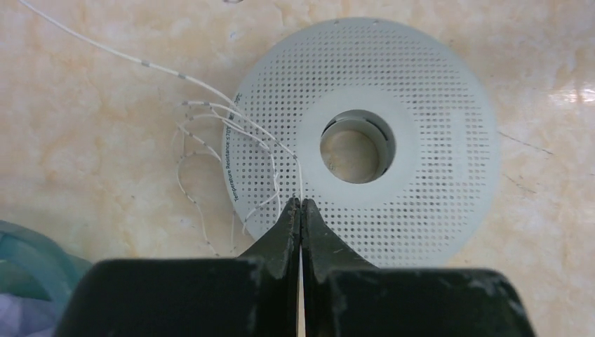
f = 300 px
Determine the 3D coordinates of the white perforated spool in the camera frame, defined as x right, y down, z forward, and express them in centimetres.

(4.8, -7.7, 22.5)

